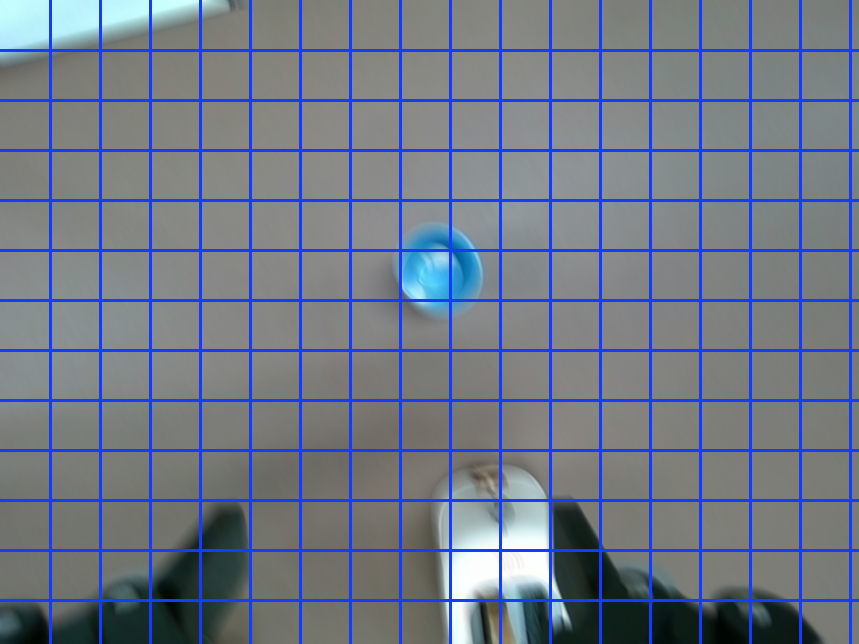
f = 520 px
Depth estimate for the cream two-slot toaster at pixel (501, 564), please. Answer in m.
Approximately 0.475 m.
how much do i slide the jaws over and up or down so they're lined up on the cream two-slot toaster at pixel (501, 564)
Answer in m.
0.076 m right, then 0.196 m down.
